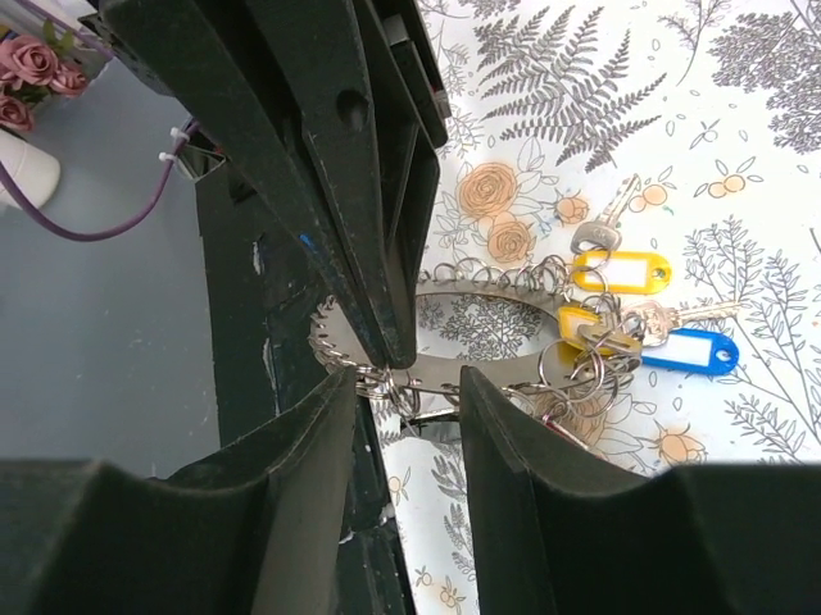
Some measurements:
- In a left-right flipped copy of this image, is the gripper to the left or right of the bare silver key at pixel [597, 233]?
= right
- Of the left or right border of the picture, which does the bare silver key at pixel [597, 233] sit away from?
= left
